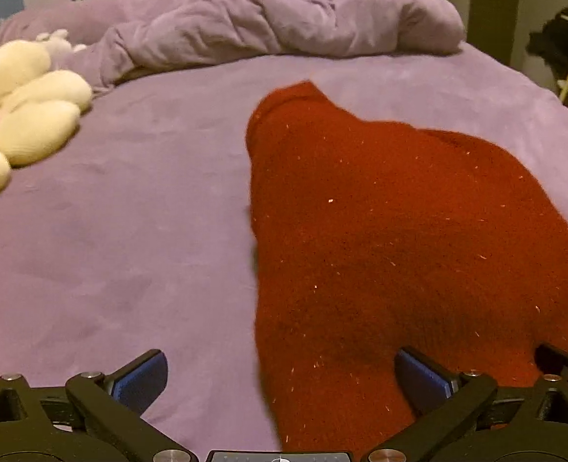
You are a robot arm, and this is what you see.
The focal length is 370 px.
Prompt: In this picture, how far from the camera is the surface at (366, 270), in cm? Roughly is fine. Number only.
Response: 15

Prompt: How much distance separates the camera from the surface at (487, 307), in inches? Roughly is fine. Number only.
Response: 5

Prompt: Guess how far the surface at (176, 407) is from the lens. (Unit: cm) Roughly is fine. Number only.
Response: 19

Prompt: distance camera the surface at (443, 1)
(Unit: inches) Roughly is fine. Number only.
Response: 28

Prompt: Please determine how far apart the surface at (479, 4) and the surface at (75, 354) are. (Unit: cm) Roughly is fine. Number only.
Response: 391

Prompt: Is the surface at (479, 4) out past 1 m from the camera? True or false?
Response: True

